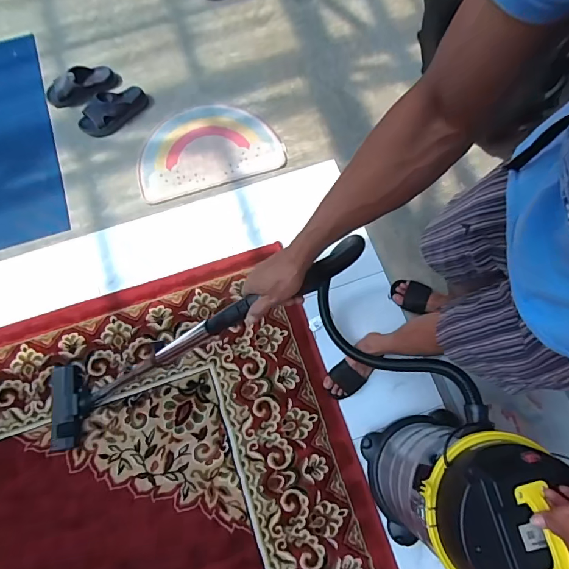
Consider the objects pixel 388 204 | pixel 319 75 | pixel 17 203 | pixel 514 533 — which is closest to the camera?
pixel 388 204

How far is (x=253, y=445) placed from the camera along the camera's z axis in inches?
46.09

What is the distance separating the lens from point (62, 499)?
3.623 feet

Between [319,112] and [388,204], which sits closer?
[388,204]

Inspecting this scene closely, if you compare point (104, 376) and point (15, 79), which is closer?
point (104, 376)

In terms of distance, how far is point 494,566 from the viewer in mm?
645

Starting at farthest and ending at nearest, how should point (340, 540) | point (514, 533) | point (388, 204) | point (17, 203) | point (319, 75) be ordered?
point (319, 75) → point (17, 203) → point (340, 540) → point (514, 533) → point (388, 204)

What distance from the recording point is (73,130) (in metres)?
1.37

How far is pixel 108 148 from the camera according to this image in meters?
1.37

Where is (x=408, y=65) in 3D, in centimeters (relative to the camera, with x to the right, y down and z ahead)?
(49.3, -87.1, 153.3)

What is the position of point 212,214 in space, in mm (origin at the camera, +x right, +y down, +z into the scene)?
(-258, -254, 1390)

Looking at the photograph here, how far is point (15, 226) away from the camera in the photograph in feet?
4.45

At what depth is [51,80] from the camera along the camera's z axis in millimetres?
1407

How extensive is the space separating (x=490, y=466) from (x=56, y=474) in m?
1.14

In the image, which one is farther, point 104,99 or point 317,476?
point 104,99

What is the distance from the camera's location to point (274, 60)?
1.52 m

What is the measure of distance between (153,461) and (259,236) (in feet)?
2.56

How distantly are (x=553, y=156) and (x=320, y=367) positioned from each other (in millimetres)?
872

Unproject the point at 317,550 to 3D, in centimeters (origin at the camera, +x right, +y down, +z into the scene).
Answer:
(9.4, 75.6, 109.5)

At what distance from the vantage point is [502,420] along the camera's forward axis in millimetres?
1213

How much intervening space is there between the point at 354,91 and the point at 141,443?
4.837ft

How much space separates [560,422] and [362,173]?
4.040 ft

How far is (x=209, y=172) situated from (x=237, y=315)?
0.90 metres
